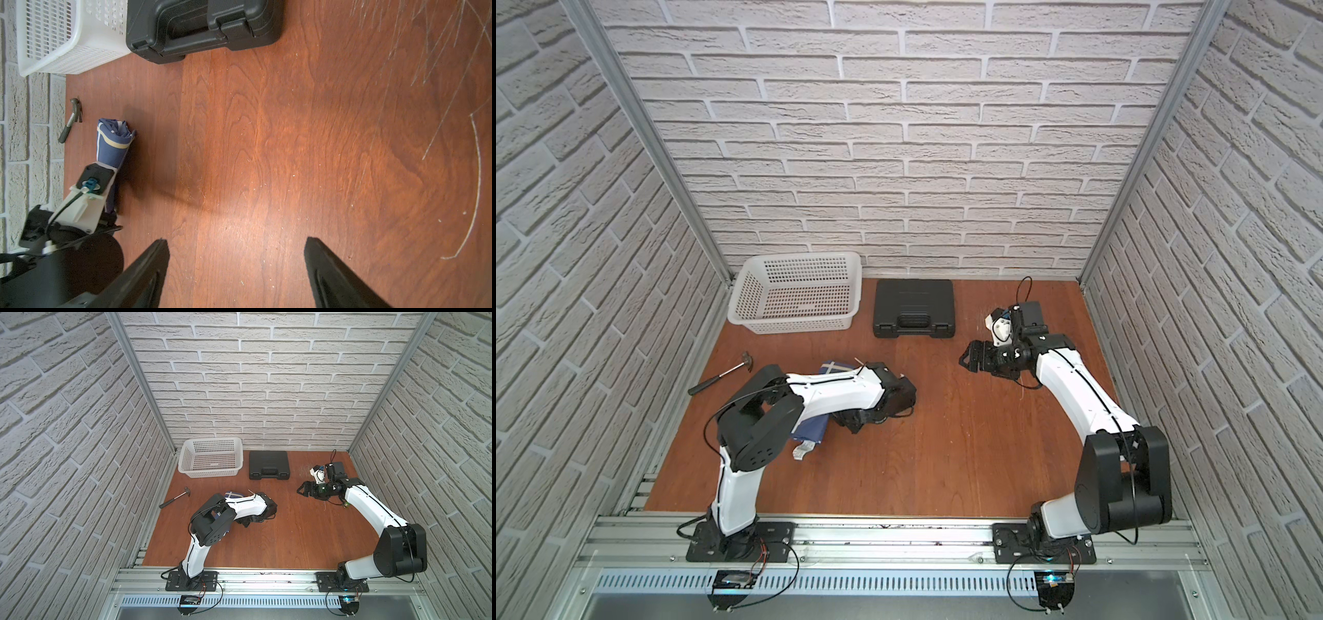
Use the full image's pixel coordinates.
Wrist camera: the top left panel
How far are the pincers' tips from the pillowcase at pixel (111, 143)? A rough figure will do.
32 cm

